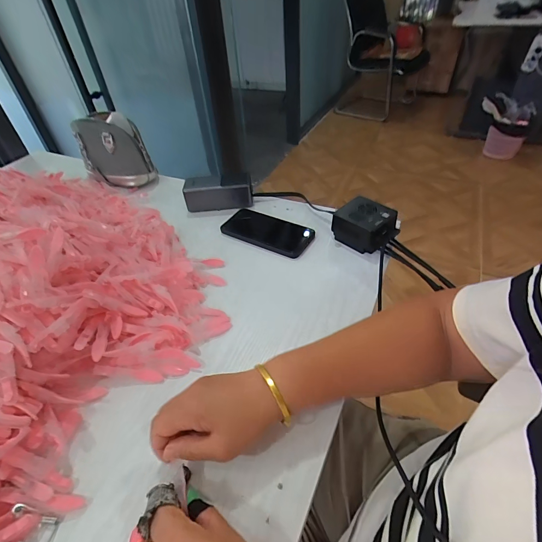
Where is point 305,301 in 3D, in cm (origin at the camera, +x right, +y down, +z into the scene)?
(4.9, 4.3, 45.4)

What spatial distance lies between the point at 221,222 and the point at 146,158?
242 mm

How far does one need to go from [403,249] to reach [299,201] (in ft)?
0.754

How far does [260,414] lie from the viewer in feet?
0.932

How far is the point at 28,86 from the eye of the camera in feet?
6.905

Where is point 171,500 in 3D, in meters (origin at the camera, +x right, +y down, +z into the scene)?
(-0.075, 0.173, 0.244)

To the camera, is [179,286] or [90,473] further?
[179,286]

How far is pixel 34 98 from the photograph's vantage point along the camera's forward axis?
2153 millimetres

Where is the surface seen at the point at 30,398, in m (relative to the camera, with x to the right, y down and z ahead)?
(-0.247, 0.131, 0.331)

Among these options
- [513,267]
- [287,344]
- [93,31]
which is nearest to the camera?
[287,344]

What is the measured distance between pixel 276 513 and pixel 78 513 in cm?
17.6

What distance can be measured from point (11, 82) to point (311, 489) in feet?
9.272

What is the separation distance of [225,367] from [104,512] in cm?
16.9

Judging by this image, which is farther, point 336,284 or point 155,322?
point 336,284

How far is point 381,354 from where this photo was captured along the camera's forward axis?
32.0 cm

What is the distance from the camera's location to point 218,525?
248 mm

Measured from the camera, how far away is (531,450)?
0.644 feet

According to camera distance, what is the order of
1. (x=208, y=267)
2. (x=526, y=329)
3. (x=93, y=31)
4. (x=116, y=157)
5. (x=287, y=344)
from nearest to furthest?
(x=526, y=329), (x=287, y=344), (x=208, y=267), (x=116, y=157), (x=93, y=31)

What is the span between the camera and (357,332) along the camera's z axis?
330mm

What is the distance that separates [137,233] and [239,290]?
0.198m

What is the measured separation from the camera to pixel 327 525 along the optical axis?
0.441m

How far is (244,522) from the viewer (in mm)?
278

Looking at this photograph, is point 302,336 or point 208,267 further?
point 208,267
